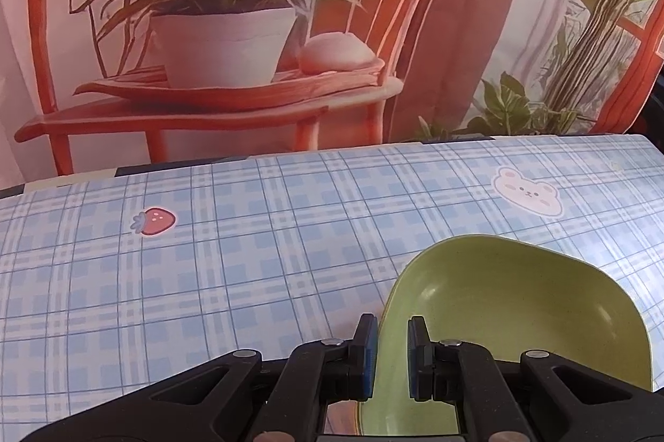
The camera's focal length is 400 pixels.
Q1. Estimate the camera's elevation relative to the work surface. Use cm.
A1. 20.2 cm

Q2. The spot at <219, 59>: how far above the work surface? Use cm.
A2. 1.9 cm

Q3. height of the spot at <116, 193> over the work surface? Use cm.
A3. 0.0 cm

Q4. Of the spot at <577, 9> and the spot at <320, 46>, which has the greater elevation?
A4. the spot at <577, 9>

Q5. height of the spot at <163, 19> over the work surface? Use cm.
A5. 7.0 cm

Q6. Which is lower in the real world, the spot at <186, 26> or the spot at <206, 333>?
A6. the spot at <206, 333>

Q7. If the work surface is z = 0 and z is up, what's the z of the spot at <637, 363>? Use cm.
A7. 5.6 cm

